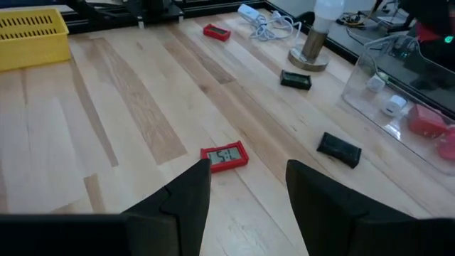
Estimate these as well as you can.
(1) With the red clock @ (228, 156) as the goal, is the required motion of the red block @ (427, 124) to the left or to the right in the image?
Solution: left
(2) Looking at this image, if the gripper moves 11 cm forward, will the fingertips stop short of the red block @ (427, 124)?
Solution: yes
